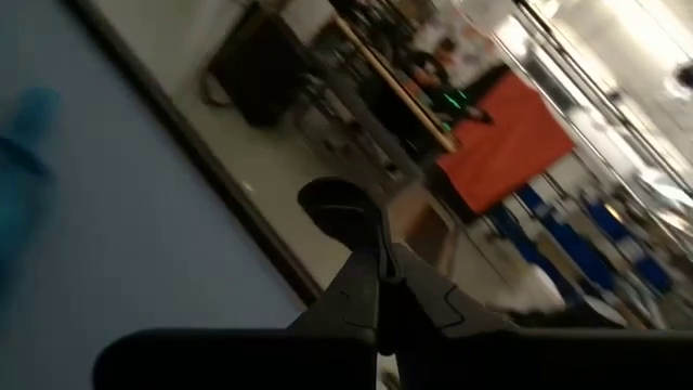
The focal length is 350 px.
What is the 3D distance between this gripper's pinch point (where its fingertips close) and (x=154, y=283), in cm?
22.2

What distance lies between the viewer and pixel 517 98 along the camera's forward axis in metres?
3.24

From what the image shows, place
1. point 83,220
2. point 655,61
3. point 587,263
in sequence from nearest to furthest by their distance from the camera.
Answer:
point 83,220, point 655,61, point 587,263

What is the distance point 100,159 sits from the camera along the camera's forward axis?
293mm

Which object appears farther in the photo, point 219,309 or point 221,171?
point 221,171

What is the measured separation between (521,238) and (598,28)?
2.02 meters

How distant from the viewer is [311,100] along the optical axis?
266.8 cm

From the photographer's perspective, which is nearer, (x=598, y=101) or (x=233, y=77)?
(x=233, y=77)

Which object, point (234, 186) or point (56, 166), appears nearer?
point (56, 166)

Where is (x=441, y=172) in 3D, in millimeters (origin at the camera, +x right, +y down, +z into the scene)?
(995, -259, 3818)

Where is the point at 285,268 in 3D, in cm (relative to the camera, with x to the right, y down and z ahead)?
(-6.7, 7.4, 36.9)

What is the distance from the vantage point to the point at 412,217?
3315 mm

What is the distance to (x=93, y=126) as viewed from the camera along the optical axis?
0.31 meters

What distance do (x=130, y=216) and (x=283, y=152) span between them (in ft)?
7.20

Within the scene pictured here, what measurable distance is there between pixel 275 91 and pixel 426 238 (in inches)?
73.20

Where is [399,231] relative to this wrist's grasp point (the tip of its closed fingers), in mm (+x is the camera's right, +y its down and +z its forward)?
(395, 262, 2771)

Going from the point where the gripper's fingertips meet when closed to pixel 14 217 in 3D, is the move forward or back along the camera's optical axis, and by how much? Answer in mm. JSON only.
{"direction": "forward", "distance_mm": 91}

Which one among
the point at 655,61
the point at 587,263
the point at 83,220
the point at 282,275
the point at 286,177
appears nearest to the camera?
the point at 83,220

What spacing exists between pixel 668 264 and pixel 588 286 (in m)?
0.69

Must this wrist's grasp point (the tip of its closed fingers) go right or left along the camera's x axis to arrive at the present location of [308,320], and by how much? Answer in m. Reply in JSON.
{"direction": "left", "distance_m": 0.018}

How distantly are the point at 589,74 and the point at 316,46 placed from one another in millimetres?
2398

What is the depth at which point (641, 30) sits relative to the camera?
2891 mm

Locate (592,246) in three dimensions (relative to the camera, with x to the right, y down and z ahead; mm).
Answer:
(2384, 486, 3420)

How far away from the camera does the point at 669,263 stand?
317.1 centimetres

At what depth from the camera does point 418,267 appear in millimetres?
87

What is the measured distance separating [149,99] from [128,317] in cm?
25.0

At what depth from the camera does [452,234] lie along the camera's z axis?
3.94 m
